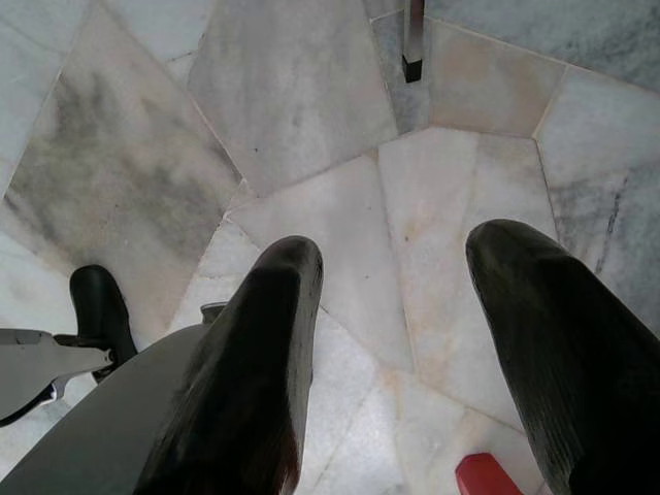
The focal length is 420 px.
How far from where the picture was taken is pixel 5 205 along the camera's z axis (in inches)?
24.31

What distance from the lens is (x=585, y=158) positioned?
0.617 meters

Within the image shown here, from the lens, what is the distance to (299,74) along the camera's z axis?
60.5 cm

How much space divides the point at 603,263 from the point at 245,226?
544mm

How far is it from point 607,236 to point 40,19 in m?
0.888

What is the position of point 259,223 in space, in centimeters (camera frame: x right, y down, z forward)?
(-10.9, -3.0, 62.2)

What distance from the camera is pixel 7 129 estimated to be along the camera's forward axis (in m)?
0.608

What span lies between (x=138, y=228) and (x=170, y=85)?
0.216 meters

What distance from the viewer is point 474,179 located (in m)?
0.620

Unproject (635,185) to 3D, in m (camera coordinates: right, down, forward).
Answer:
(0.453, -0.087, 0.620)

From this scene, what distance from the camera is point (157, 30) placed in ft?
1.951

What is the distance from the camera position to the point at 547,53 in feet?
1.973

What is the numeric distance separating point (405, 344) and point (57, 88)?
2.102ft

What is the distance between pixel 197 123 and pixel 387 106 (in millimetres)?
280

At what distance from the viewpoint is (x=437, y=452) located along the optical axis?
644 millimetres

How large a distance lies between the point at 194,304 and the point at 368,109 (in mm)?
391

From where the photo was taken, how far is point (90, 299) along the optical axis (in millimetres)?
603

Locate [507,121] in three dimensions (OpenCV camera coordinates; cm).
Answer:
(25.9, -18.1, 61.3)
